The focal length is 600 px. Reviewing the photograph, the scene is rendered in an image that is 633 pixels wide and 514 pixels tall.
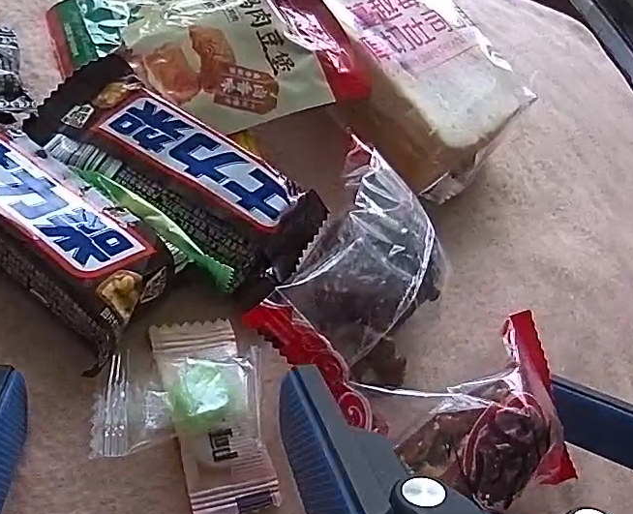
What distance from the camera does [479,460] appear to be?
5.38 inches

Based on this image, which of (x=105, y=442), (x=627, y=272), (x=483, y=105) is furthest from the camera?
(x=627, y=272)

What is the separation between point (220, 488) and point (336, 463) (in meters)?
0.047

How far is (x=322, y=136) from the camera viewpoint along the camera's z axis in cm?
20.2

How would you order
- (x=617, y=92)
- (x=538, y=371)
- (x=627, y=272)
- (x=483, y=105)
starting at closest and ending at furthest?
(x=538, y=371)
(x=483, y=105)
(x=627, y=272)
(x=617, y=92)

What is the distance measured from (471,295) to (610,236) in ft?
0.453

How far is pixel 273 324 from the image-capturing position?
0.448 ft

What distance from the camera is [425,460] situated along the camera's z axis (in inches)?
5.36

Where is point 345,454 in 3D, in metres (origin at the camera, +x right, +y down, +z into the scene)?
(0.006, 0.031, 0.093)

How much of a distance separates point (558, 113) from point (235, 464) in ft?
1.026

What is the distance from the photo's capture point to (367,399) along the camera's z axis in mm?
142

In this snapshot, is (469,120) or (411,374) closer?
(411,374)

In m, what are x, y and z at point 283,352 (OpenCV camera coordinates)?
(-0.007, 0.023, 0.141)

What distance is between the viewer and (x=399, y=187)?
0.172 metres

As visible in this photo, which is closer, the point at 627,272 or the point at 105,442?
the point at 105,442

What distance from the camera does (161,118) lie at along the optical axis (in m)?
0.152

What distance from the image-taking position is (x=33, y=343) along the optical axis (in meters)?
0.123

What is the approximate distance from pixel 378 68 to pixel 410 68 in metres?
0.015

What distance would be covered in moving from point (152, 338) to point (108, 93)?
70mm

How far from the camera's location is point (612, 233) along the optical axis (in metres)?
0.299

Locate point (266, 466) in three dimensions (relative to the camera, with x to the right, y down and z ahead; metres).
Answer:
(-0.010, 0.049, 0.135)

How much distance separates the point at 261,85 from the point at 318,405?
11.2 centimetres

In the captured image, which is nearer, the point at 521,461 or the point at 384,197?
the point at 521,461
